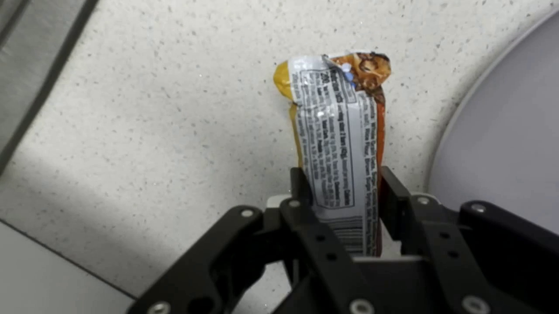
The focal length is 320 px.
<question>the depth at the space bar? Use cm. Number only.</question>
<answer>Space bar not found.</answer>
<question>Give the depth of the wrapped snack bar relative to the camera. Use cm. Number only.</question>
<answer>13.9</answer>
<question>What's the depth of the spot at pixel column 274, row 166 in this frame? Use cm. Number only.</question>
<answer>23.4</answer>
